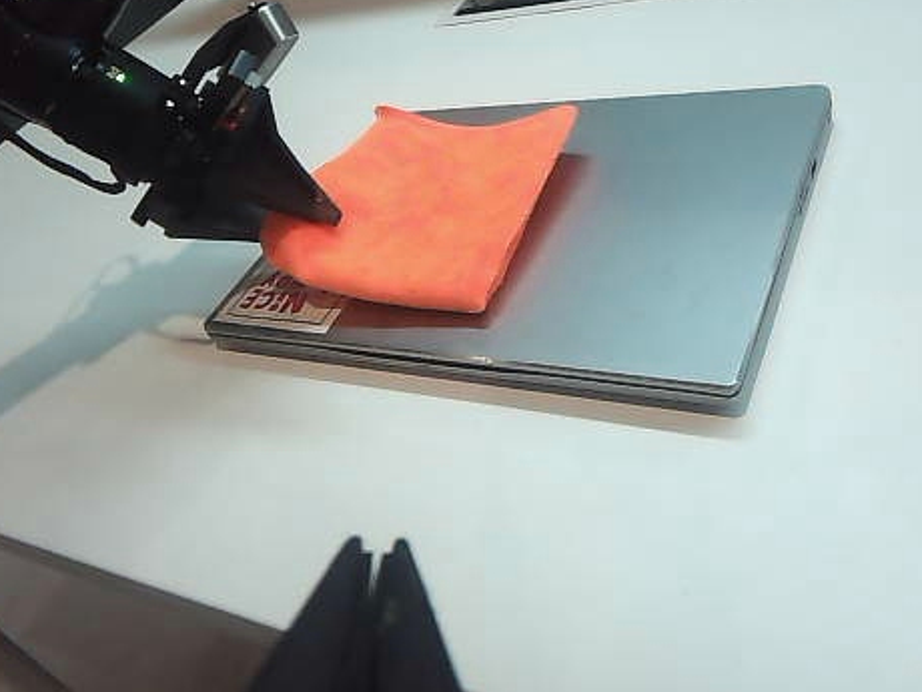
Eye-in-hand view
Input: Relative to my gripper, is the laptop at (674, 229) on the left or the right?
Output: Looks like right.
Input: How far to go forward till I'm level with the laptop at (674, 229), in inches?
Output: Roughly 13.3 in.
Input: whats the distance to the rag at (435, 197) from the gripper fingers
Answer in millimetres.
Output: It measures 446 mm.
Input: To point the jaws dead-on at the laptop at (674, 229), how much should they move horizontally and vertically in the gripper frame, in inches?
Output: The gripper should go 4.3 in right and 6.5 in down.
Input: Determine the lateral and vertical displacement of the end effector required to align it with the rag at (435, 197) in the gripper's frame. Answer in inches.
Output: To line the gripper up with the rag at (435, 197) in its own frame, it should move 0.6 in left and 7.3 in down.
